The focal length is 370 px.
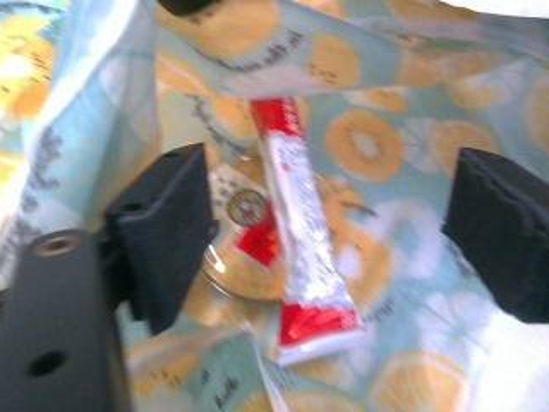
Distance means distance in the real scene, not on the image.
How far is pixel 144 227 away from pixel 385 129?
7.26 inches

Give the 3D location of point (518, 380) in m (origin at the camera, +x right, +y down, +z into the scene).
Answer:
(0.120, 0.086, 0.172)

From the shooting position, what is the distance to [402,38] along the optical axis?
152 mm

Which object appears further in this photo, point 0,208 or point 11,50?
point 11,50

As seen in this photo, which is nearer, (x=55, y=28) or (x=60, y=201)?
(x=60, y=201)

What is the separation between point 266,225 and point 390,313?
0.076 meters

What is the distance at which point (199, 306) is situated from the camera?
6.20 inches

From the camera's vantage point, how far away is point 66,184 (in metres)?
0.098

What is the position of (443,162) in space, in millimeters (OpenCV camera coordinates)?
(104, -27, 220)

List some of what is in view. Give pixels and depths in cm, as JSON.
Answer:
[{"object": "round gold-lidded tin", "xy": [237, 236], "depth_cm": 16.6}]

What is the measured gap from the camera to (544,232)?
71mm

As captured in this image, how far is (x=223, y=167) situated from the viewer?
0.587 feet

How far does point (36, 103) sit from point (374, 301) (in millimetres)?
202

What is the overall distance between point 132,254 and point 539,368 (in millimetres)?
203

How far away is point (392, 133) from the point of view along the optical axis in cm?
22.5

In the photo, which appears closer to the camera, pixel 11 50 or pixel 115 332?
pixel 115 332

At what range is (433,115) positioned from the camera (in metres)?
0.234

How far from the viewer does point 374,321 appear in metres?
0.178
